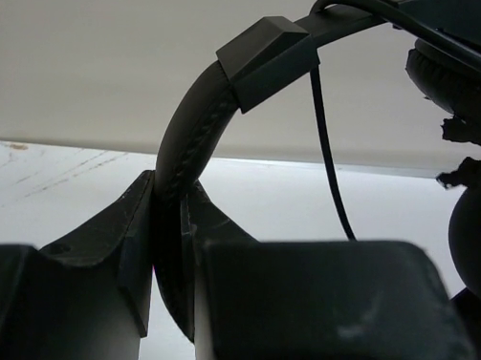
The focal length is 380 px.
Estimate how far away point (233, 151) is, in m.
0.715
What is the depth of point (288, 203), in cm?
67.6
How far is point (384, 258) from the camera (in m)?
0.034
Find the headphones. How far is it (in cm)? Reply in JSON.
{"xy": [446, 9], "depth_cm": 10.6}
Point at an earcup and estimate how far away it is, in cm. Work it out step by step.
Location: (451, 85)
Edge pixels: (443, 108), (467, 68)
Apparent size = sqrt((467 - 443)**2 + (108 - 68)**2) = 47 px
Real size ~ 1.4 cm
Depth = focal length * real size / apparent size = 380 * 1.4 / 47 = 11.3 cm
